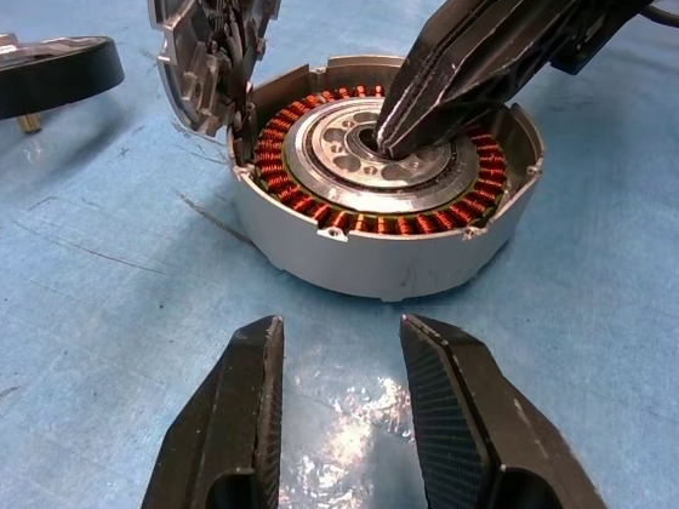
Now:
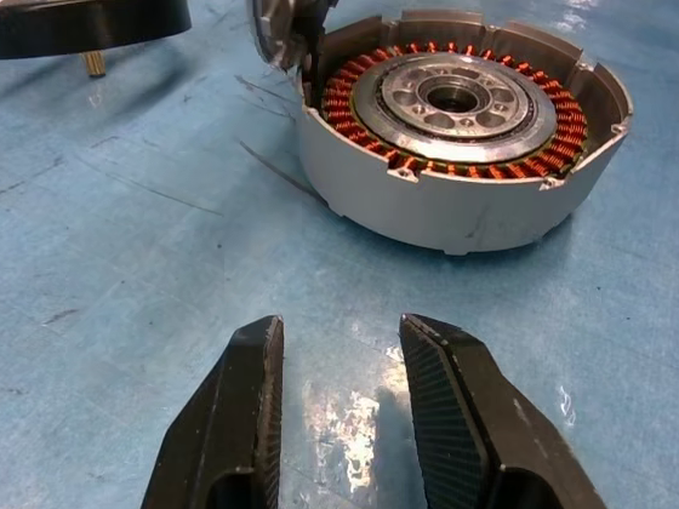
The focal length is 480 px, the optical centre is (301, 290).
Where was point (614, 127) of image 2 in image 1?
[529, 169]
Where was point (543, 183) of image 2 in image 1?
[465, 234]
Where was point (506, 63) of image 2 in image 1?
hidden
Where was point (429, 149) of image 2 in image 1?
[359, 202]
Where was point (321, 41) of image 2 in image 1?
[250, 96]
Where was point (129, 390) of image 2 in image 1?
[75, 468]
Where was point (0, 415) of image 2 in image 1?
out of view
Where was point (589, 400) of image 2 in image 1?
hidden
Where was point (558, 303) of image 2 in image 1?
[491, 339]
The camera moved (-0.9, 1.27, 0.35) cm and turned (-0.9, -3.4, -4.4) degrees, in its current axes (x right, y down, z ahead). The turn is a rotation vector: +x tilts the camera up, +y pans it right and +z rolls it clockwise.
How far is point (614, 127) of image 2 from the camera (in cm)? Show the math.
Match in image 1: (529, 169)
Lens distortion: small
With the camera's turn undone = (529, 169) rotated by (0.9, 3.4, 4.4) degrees = (575, 177)
Shift in y = 177 - 127 = 50 px
Pixels from centre = 177 - 290 = -113 px
Depth = (focal length × move down - pixels from centre × move ahead) / shift = (480 × 1.27 - (-113) × 0.35) / 50 = (609.6 - (-39.55)) / 50 = 649.15 / 50 = 13.0 cm
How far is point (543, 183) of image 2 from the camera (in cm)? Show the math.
Match in image 1: (465, 234)
Lens distortion: small
With the camera's turn undone = (465, 234) rotated by (0.9, 3.4, 4.4) degrees = (502, 239)
Shift in y = 239 - 183 = 56 px
Pixels from centre = 239 - 290 = -51 px
Depth = (focal length × move down - pixels from centre × move ahead) / shift = (480 × 1.27 - (-51) × 0.35) / 56 = (609.6 - (-17.85)) / 56 = 627.45 / 56 = 11.2 cm
